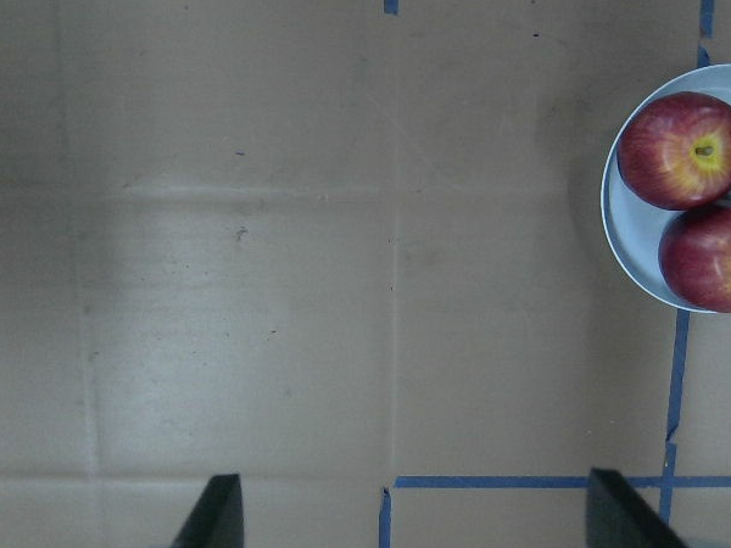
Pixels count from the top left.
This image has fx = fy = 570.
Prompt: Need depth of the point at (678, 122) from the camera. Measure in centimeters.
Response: 36.8 cm

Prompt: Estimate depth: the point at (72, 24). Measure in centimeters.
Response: 42.3 cm

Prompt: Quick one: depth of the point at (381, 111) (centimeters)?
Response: 43.2 cm

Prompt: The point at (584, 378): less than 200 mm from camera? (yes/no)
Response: no

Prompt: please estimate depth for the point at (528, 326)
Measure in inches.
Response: 17.9 in

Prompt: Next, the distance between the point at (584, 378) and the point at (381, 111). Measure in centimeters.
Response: 26.8 cm

